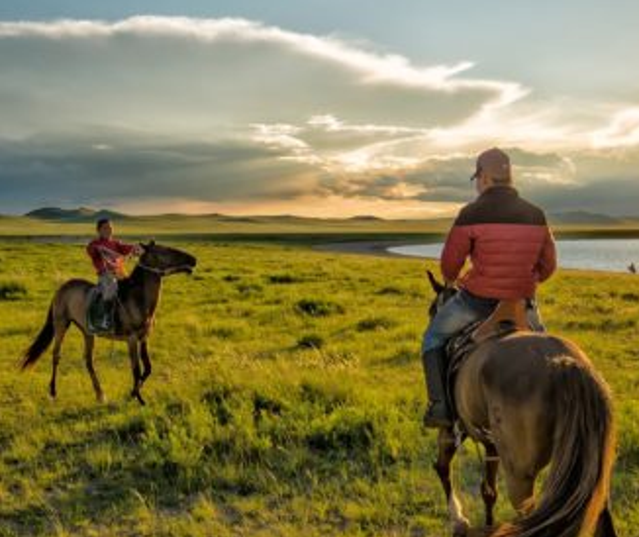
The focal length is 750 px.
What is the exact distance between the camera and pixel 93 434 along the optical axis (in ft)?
33.8

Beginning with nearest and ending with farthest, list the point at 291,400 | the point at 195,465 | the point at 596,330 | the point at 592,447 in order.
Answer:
the point at 592,447
the point at 195,465
the point at 291,400
the point at 596,330

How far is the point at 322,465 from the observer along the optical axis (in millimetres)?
9292

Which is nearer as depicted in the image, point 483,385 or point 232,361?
point 483,385

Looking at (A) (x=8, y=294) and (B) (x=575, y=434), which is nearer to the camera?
(B) (x=575, y=434)

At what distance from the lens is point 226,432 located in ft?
33.0

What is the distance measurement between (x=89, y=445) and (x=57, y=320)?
3555 mm

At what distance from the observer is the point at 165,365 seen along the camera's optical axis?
15.5 m

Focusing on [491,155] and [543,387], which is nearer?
[543,387]

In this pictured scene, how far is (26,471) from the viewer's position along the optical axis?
8.85 meters

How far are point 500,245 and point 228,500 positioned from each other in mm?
3997

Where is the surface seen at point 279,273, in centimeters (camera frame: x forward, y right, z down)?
(3947, -224, 27)

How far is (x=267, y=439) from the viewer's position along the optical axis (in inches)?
387

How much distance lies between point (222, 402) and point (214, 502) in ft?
11.5

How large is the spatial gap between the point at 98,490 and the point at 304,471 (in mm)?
2398

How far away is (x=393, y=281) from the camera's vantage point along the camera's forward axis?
3659cm

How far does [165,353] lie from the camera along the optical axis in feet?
54.9

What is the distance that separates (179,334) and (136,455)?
983cm

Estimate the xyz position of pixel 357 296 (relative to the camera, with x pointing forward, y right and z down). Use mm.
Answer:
(28951, 1331, 1076)

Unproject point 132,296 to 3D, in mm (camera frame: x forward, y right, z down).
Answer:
(12071, -3096, 477)

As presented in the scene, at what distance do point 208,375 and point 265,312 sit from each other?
405 inches

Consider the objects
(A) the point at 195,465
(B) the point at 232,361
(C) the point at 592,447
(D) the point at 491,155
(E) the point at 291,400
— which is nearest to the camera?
(C) the point at 592,447

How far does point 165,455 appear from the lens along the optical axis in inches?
366
